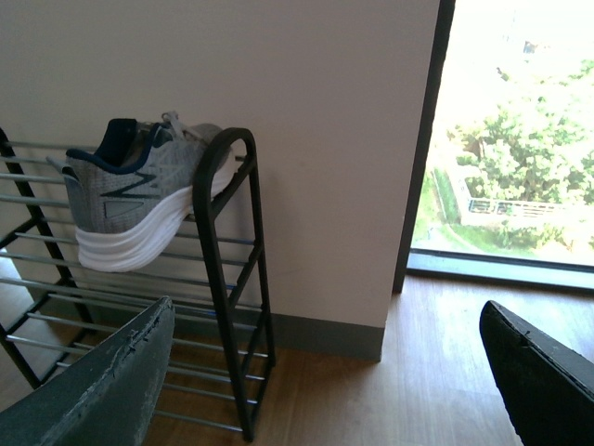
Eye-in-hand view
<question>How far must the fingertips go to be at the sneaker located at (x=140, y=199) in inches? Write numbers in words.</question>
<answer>Thirteen inches.</answer>
